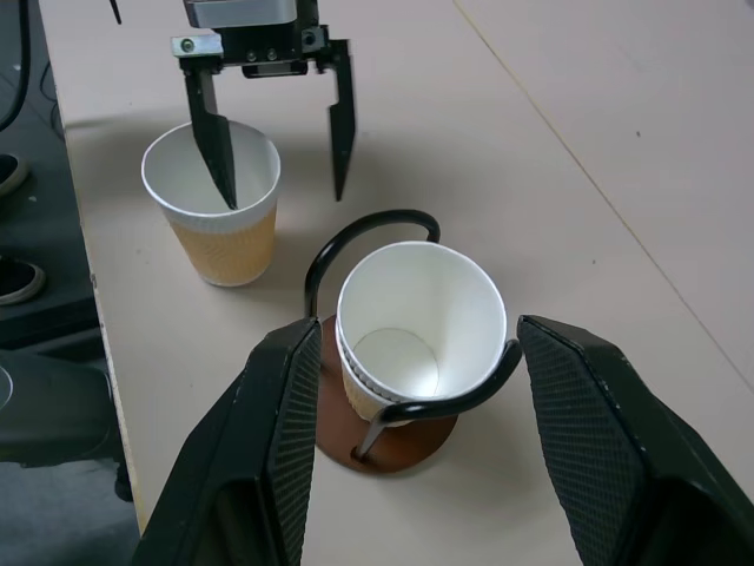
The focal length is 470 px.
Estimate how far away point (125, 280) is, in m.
0.313
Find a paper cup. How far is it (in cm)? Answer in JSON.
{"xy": [229, 244], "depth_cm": 26.1}
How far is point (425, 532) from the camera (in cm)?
26.1
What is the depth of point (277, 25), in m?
0.220
